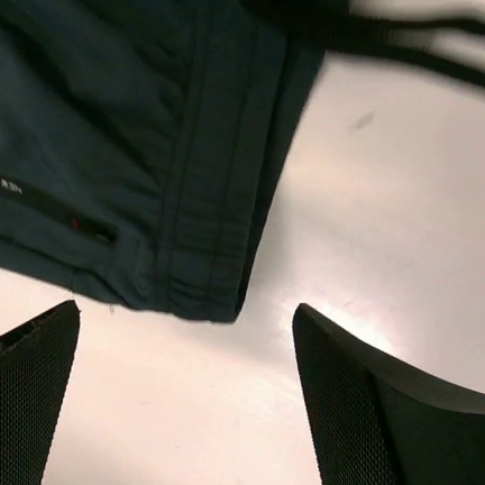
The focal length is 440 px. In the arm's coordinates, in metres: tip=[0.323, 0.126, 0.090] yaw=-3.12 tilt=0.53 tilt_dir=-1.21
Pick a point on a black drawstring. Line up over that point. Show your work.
Black drawstring: pixel (439, 63)
Where the gripper would land: (208, 263)
Error right in the picture ≈ 0.088 m
Error up in the picture ≈ 0.080 m
Picture right, in the arm's axes = (cos(yaw), sin(yaw)) = (cos(-3.12), sin(-3.12)) = (-1.000, -0.022)
Picture up, in the arm's axes = (-sin(yaw), cos(yaw)) = (0.022, -1.000)
Move = error right · picture right + error up · picture up = 0.088 · (-1.000, -0.022) + 0.080 · (0.022, -1.000) = (-0.086, -0.082) m
Goal = tip + move = (0.323, 0.126) + (-0.086, -0.082) = (0.237, 0.044) m
Distance to move = √((-0.086)² + (-0.082)²) = 0.119 m
Lined up before moving (within 0.02 m)? 0.119 ≥ 0.02, so no
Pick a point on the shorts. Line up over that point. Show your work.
Shorts: pixel (56, 125)
Where the gripper would land: (208, 263)
Error right in the picture ≈ -0.069 m
Error up in the picture ≈ 0.055 m
Picture right, in the arm's axes = (cos(yaw), sin(yaw)) = (cos(-3.12), sin(-3.12)) = (-1.000, -0.022)
Picture up, in the arm's axes = (-sin(yaw), cos(yaw)) = (0.022, -1.000)
Move = error right · picture right + error up · picture up = -0.069 · (-1.000, -0.022) + 0.055 · (0.022, -1.000) = (0.070, -0.053) m
Goal = tip + move = (0.323, 0.126) + (0.070, -0.053) = (0.393, 0.073) m
Distance to move = √(0.070² + (-0.053)²) = 0.088 m
Lined up before moving (within 0.02 m)? 0.088 ≥ 0.02, so no
